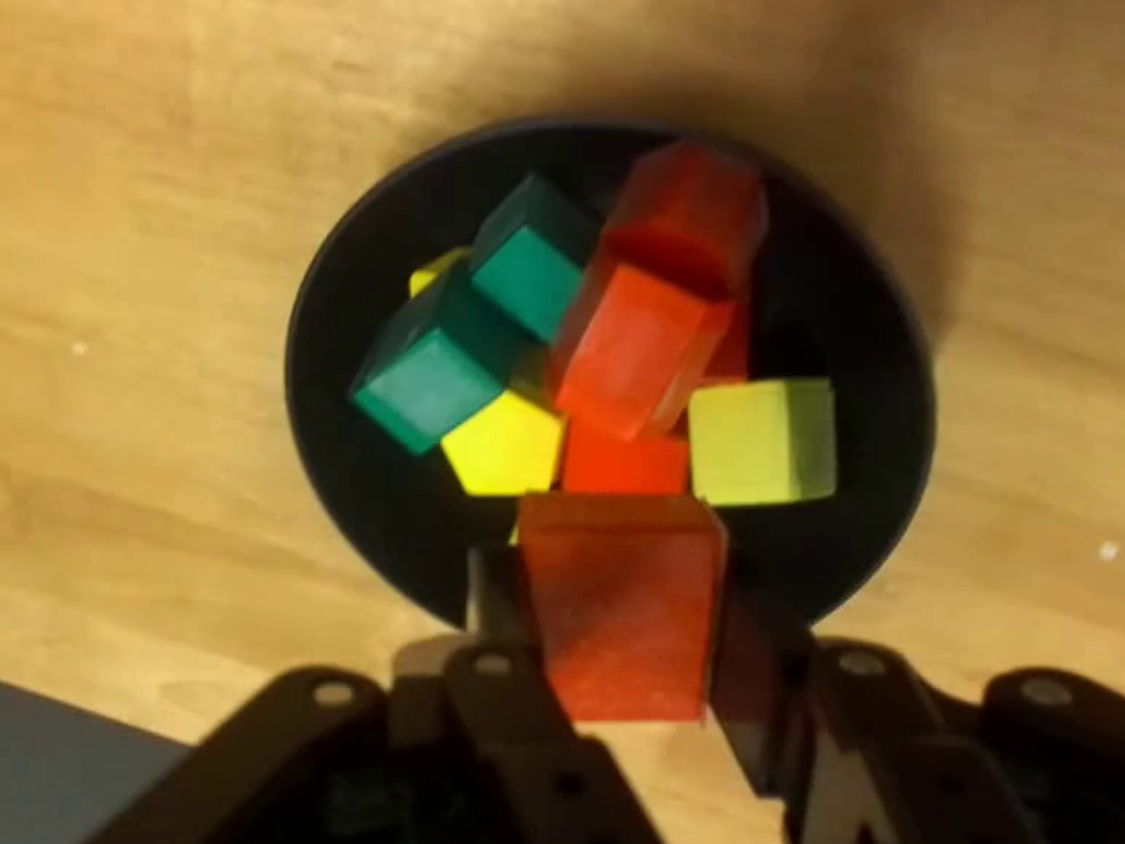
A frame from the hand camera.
Camera depth of the red block at pixel x=622, y=551 relative to the yellow cube at pixel x=758, y=420: closer.
compared to the smaller green cube at pixel x=538, y=235, the yellow cube at pixel x=758, y=420 is more to the right in this shot.
The answer for where the red block at pixel x=622, y=551 is vertically in the image relative to the yellow cube at pixel x=758, y=420 is down.
